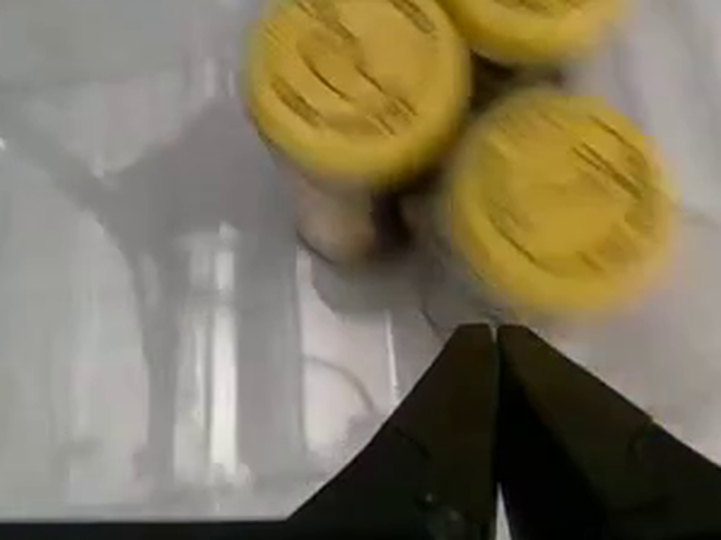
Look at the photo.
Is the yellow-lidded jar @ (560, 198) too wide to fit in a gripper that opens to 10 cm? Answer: No.
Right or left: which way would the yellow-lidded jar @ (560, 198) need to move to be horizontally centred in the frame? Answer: Left.
